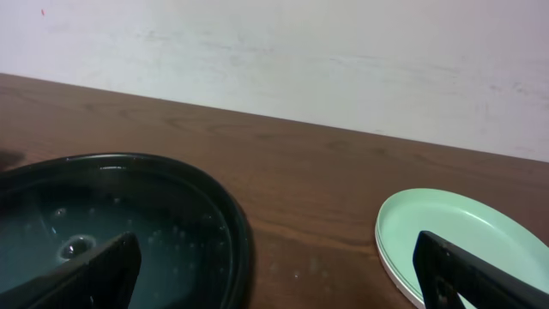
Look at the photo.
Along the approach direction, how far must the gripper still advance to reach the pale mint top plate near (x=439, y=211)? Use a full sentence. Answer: The remaining forward travel before the fingers are even with the pale mint top plate is 8.8 inches.
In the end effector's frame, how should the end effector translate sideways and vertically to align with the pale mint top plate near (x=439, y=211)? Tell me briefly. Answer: The gripper should go 8.4 inches right and 5.7 inches down.
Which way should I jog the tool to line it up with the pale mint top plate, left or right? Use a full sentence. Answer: In this image, the pale mint top plate sits on the gripper's right.
